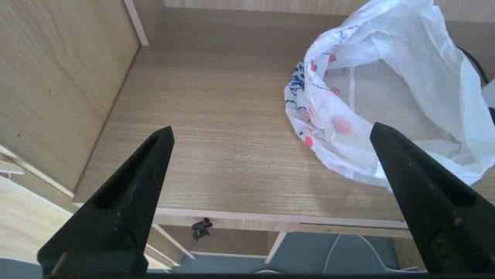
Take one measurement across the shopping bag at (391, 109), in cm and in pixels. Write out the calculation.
Real span ≈ 23.9 cm
Opposite edges: (316, 155), (470, 62)
Span in the image = √((470 - 316)² + (155 - 62)²) = 180 px
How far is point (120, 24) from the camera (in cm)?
40.7
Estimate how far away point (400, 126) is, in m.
0.393
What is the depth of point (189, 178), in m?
0.338
